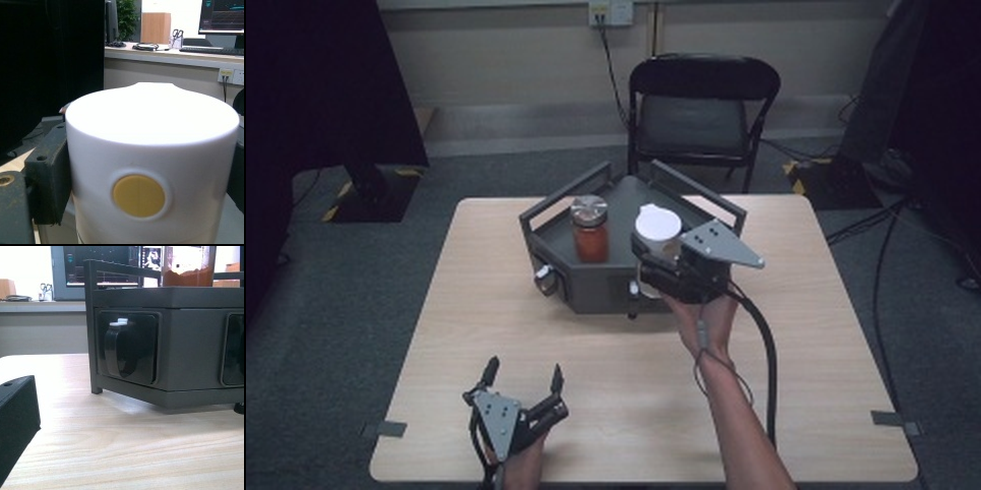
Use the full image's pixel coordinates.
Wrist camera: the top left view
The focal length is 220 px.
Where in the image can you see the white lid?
[153, 126]

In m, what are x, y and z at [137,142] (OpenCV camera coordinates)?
(0.004, 0.006, 0.061)

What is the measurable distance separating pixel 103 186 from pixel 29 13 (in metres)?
1.554

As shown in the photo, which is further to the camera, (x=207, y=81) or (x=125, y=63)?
(x=125, y=63)

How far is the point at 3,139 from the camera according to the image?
135.1 centimetres

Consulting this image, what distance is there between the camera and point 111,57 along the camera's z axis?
1.766 m

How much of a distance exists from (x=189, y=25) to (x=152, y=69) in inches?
87.17

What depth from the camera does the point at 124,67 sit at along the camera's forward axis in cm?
176.0

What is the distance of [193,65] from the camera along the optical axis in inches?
57.73

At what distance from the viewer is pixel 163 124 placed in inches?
2.70

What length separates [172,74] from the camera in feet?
5.178

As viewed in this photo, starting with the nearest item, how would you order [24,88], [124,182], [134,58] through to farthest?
1. [124,182]
2. [24,88]
3. [134,58]

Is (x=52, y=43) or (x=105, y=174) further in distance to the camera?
(x=52, y=43)

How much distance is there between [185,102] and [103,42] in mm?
1475

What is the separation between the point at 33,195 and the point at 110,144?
0.108ft

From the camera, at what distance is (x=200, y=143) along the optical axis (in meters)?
0.062

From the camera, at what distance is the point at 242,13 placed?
150.0 centimetres

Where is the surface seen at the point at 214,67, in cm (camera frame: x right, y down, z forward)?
(59.6, -34.8, 140.7)
